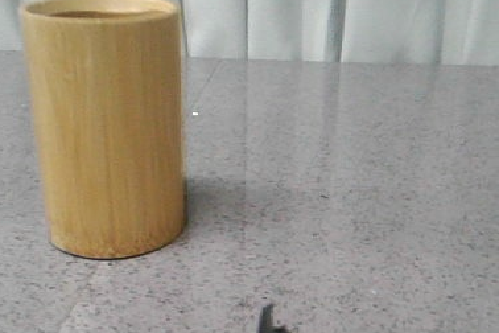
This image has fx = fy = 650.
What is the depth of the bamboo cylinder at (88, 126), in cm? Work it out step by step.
Real size ~ 7.7 cm
Endpoints: (35, 132), (181, 118)
Size in pixels = sqrt((181 - 35)**2 + (132 - 118)**2) = 147 px
Distance from the camera = focal length * real size / size in pixels = 650 * 7.7 / 147 = 34.0 cm
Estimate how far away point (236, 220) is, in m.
0.405
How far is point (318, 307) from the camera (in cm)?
32.1
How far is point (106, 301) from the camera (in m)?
0.325
